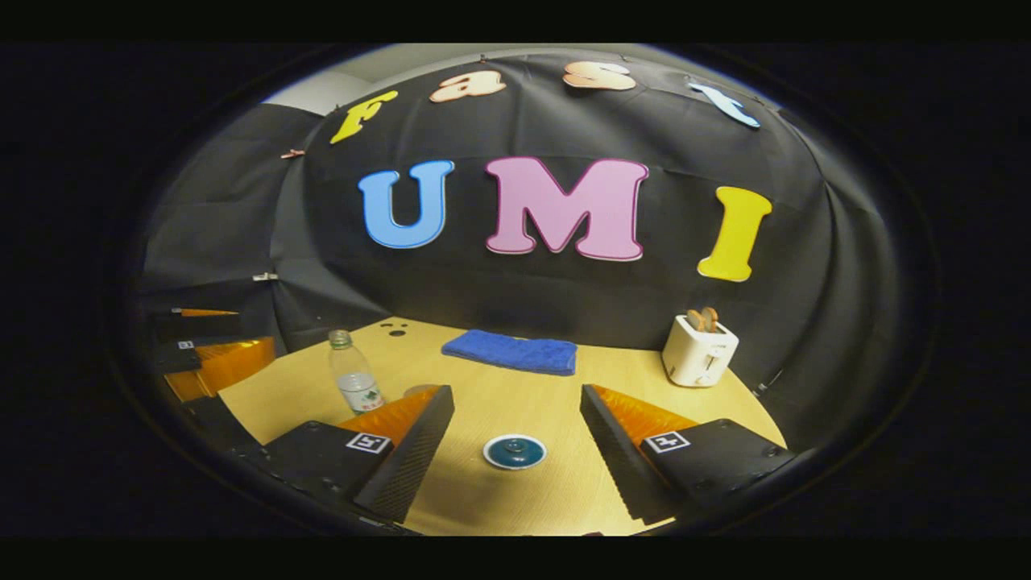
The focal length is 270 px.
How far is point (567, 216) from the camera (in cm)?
54.8
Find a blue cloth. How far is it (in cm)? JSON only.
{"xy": [542, 355], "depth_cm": 69.5}
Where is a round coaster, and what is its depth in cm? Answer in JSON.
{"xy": [513, 452], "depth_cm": 35.9}
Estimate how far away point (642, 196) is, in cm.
48.5
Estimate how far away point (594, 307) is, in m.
0.651
